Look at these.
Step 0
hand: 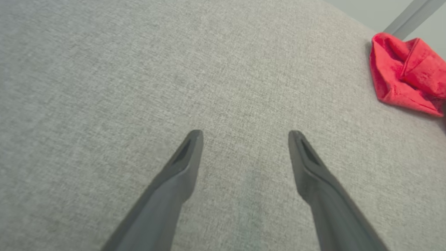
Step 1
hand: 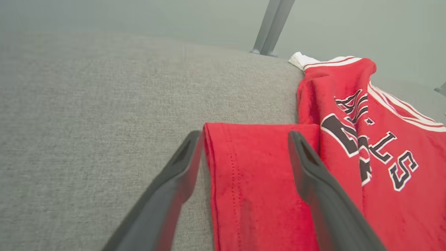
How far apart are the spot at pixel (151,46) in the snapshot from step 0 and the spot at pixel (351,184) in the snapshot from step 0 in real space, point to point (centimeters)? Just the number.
16.7
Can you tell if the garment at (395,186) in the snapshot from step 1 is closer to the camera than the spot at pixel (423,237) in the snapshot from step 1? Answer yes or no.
No.
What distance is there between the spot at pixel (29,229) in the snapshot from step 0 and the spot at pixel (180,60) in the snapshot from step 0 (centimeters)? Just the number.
12.0
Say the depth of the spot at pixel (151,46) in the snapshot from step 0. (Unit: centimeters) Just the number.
14.9
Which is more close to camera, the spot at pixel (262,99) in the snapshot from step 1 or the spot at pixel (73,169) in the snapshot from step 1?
spot at pixel (73,169) in the snapshot from step 1
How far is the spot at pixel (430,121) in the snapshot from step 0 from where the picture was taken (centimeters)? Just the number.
20.6
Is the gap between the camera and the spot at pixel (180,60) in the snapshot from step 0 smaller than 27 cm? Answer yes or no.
Yes.
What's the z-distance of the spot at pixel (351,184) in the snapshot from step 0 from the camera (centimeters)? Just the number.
13.8
